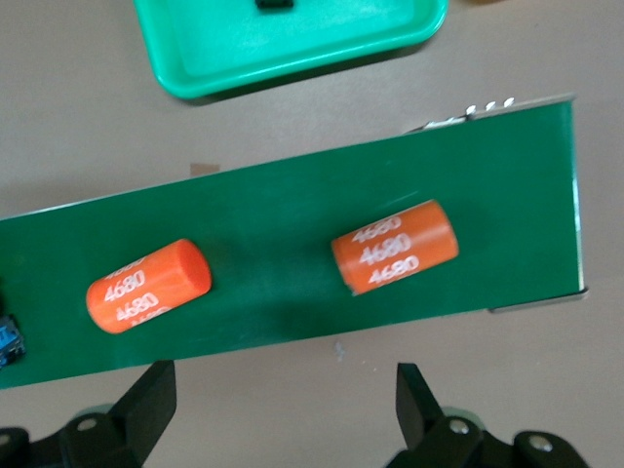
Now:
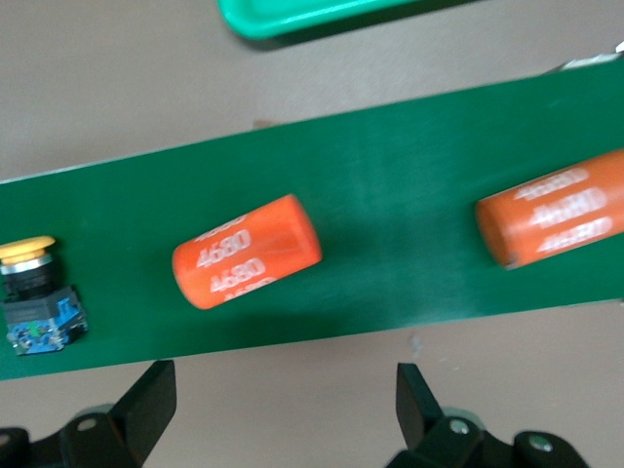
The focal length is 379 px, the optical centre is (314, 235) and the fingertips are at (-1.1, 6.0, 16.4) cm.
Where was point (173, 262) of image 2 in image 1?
[86, 297]
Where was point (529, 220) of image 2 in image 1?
[360, 258]
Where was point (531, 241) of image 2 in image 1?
[363, 274]
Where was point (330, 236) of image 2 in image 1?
[221, 269]
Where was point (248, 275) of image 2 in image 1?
[145, 306]
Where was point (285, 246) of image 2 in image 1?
[173, 282]
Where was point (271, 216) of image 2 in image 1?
[162, 259]
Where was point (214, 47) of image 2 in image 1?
[154, 102]
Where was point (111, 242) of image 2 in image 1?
[45, 277]
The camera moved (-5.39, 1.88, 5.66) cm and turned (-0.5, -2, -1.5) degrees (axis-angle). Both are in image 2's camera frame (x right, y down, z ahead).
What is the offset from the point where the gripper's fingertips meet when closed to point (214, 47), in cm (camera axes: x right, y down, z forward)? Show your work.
Match in image 1: (154, 102)
Lens distortion: small
Without the rotation = (154, 102) rotated by (0.5, 2, 1.5) degrees = (172, 96)
Disparity in y = 96 - 47 = 49 px
Pixels from centre = 96 - 235 = -139 px
Depth = (focal length * move down - pixels from centre * move ahead) / disparity = (379 * 1.88 - (-139) * 5.66) / 49 = (712.52 - (-786.74)) / 49 = 1499.26 / 49 = 30.6 cm
Right of the camera ≈ -8.2 cm
Down from the camera ≈ -15.4 cm
From the fingertips = (right, down, depth) - fingertips = (-8.2, -15.4, 30.6) - (-1.1, 6.0, 16.4) = (-7.1, -21.4, 14.2) cm
Between the fingers? no
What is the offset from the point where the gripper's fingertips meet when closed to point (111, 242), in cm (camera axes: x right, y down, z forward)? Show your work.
Match in image 1: (45, 277)
Lens distortion: too large to triangulate
Depth by eye ≈ 26.4 cm
Right of the camera ≈ -14.3 cm
Down from the camera ≈ 0.5 cm
From the fingertips = (right, down, depth) - fingertips = (-14.3, 0.5, 26.4) - (-1.1, 6.0, 16.4) = (-13.2, -5.5, 10.0) cm
Between the fingers? no
